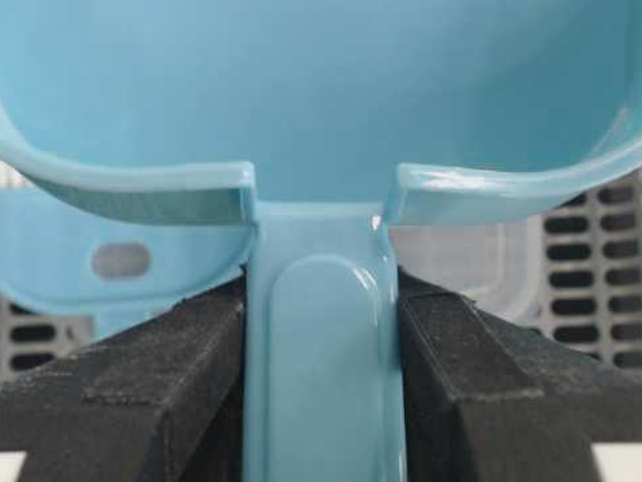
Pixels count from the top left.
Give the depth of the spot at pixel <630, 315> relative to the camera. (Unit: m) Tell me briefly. 0.424 metres.
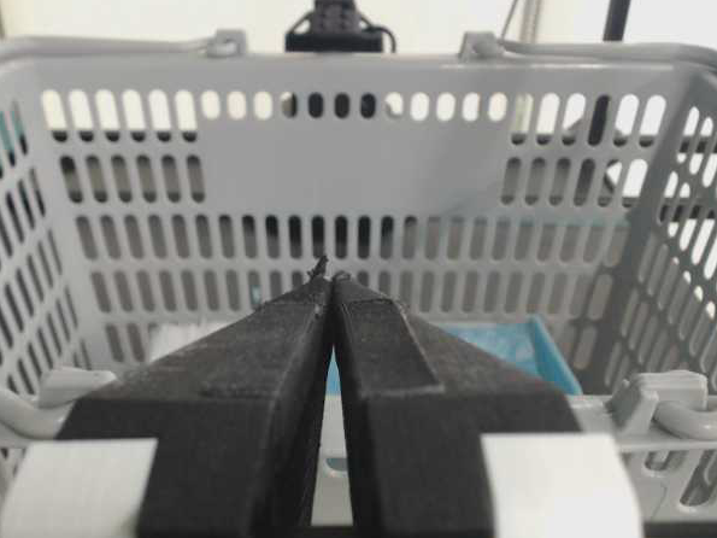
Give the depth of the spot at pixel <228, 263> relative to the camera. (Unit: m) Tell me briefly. 0.528 metres.
